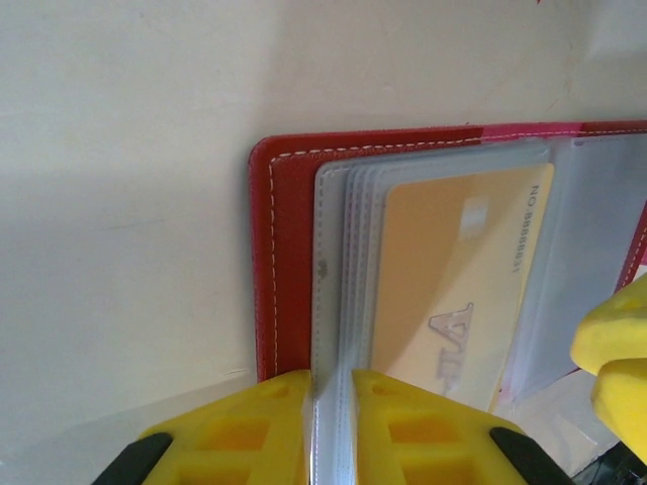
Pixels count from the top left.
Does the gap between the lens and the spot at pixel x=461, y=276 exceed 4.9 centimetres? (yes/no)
Yes
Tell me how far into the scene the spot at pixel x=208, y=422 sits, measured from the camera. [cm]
6.8 centimetres
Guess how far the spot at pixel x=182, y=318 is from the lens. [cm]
7.7 centimetres
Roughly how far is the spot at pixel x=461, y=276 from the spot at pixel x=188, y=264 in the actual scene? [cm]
6.5 centimetres
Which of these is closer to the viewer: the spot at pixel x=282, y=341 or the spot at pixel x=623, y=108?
The spot at pixel x=282, y=341
